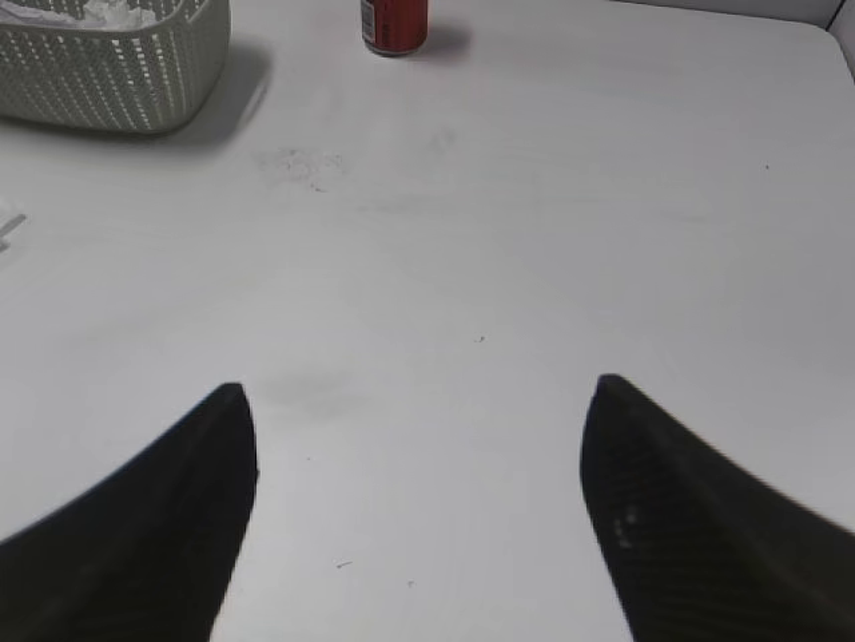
<question>How much space is there between your fingertips and the basket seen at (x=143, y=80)?</question>
<answer>38.4 centimeters</answer>
